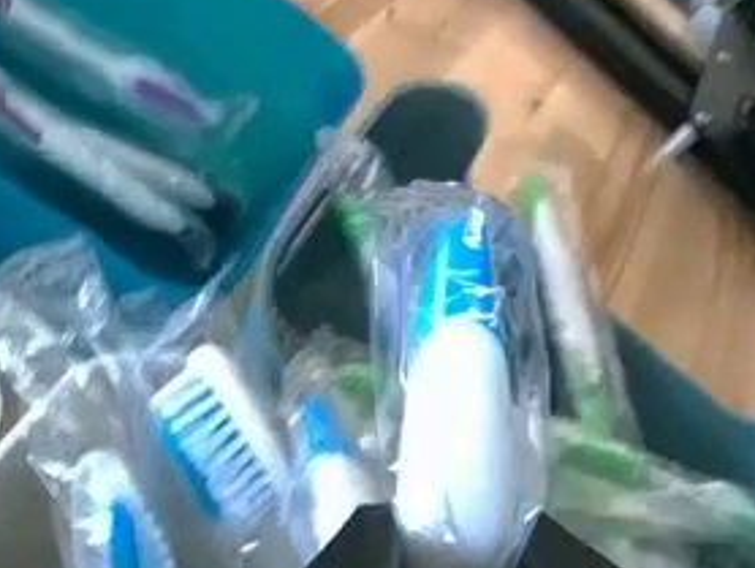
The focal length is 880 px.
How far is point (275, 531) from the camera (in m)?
0.15
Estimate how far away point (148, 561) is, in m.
0.14
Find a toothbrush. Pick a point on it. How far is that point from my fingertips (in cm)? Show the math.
Where the fingertips would meet: at (450, 566), depth ≈ 11.0 cm
Toothbrush: at (457, 471), depth ≈ 9.4 cm
Ahead = object depth - fingertip depth = 9.4 - 11.0 = -1.6 cm
Right of the fingertips ≈ -0.1 cm
Down from the fingertips ≈ -1.3 cm
Straight-line distance = √(ahead² + right² + down²) = √((-1.6)² + (-0.1)² + (-1.3)²) = 2.1 cm
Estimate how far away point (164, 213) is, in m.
0.26
